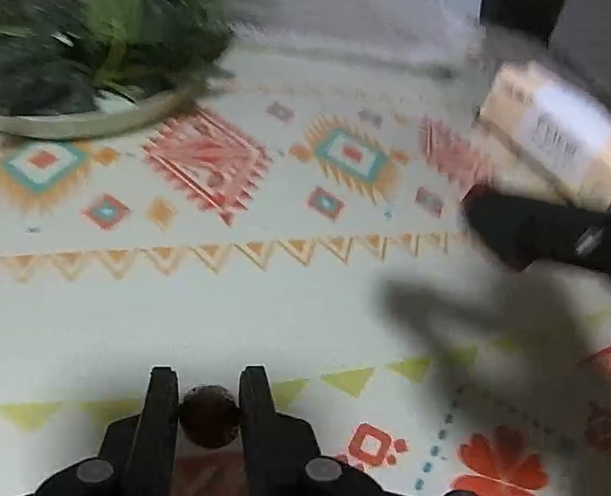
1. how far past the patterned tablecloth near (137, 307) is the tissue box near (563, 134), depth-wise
Just about 14.6 cm.
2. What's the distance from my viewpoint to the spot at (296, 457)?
The spot at (296, 457) sits about 8.7 cm away.
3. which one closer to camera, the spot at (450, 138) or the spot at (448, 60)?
The nearer one is the spot at (450, 138).
